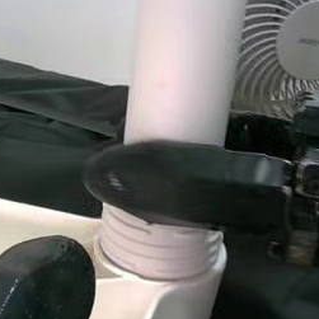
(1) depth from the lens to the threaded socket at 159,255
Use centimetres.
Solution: 19.7 centimetres
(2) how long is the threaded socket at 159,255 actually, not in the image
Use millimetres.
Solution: 47 millimetres
